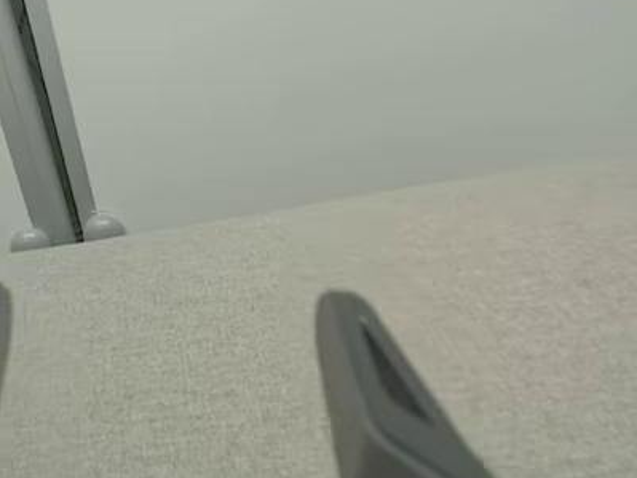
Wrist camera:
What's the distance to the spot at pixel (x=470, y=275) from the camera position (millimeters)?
344 millimeters

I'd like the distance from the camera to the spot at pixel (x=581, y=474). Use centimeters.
24.3 centimeters

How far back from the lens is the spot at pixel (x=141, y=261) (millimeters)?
385 millimeters

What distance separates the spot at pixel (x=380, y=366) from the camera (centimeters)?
9.6 centimeters

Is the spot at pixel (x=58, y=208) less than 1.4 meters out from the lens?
yep

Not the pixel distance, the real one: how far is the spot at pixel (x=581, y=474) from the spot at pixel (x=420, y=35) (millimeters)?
492 millimeters

